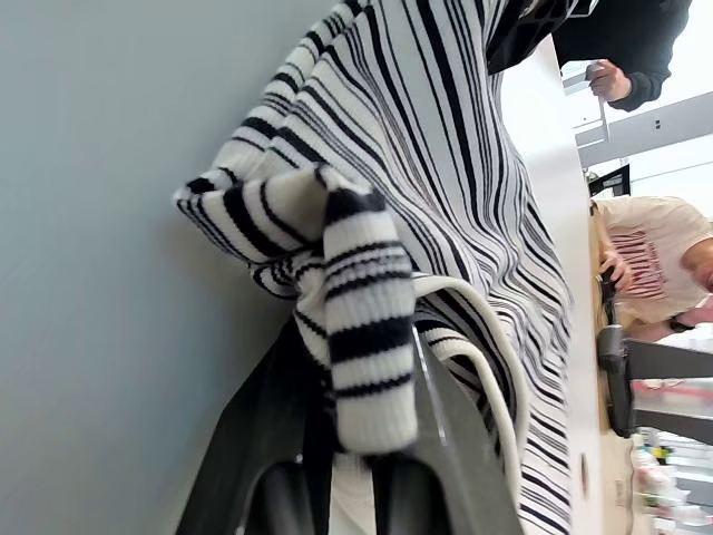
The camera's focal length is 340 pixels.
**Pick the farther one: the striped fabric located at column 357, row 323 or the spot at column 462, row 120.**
The spot at column 462, row 120

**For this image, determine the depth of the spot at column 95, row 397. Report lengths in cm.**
Roughly 6.3 cm

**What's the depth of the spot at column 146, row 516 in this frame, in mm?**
Roughly 66 mm

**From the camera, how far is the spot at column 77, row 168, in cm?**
Roughly 6.4 cm

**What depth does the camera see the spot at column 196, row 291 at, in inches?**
Roughly 2.9 in

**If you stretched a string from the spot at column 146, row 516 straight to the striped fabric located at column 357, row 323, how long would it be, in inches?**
Roughly 2.3 in

